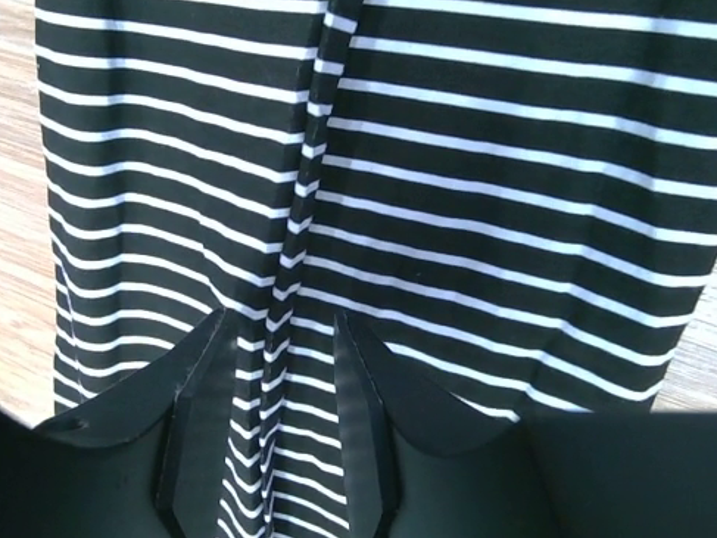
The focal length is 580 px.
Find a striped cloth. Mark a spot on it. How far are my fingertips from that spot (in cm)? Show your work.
Where the fingertips would meet: pixel (281, 324), depth ≈ 14.9 cm
Striped cloth: pixel (464, 123), depth ≈ 12.9 cm
Ahead = object depth - fingertip depth = 12.9 - 14.9 = -2.0 cm
Right of the fingertips ≈ 4.2 cm
Down from the fingertips ≈ -4.7 cm
Distance = sqrt(ahead^2 + right^2 + down^2) = sqrt((-2.0)^2 + 4.2^2 + (-4.7)^2) = 6.6 cm
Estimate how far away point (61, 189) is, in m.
0.164
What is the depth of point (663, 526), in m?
0.030
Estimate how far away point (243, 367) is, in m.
0.159
